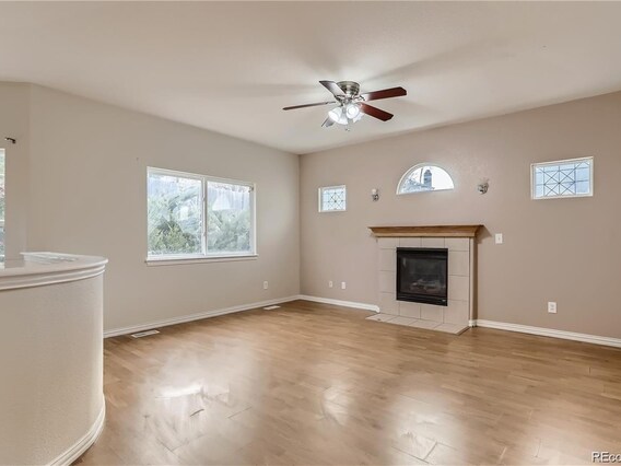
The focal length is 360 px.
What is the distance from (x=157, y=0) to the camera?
2377 mm

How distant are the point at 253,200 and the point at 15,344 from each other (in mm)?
4594

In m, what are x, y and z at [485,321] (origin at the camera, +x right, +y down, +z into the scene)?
(2.34, 1.17, 4.80)

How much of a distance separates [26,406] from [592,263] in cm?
512

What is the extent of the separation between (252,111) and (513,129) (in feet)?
10.9

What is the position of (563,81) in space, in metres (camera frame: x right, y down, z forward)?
(2.55, -1.53, 3.63)

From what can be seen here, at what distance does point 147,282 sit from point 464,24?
440cm

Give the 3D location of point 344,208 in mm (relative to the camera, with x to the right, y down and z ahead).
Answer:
(603, -430, 6317)

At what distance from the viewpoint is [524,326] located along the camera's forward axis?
450 centimetres

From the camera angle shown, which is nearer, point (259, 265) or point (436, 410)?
point (436, 410)

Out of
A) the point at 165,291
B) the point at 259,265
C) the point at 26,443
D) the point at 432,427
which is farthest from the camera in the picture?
the point at 259,265

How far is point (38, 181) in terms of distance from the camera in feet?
12.5

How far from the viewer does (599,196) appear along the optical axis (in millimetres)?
4011

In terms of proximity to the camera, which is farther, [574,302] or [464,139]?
[464,139]

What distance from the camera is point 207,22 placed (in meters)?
2.62

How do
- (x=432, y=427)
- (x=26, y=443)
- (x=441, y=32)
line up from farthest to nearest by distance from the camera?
(x=441, y=32) > (x=432, y=427) > (x=26, y=443)

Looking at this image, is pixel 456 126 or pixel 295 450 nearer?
pixel 295 450

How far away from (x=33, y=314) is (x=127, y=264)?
2899 mm

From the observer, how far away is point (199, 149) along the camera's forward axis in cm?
532

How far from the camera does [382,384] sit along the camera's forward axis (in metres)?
2.92

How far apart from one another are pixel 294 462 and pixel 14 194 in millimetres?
3824

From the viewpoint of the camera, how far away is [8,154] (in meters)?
3.72

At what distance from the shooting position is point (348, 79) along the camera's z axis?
3558mm
